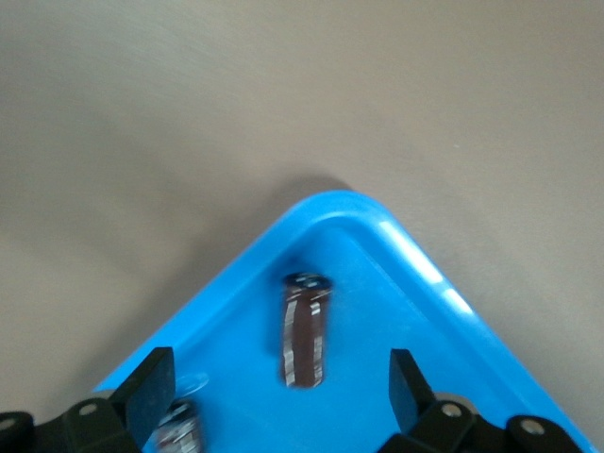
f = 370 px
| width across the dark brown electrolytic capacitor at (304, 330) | 2.3 cm |
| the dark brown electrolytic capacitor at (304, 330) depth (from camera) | 19.3 cm |
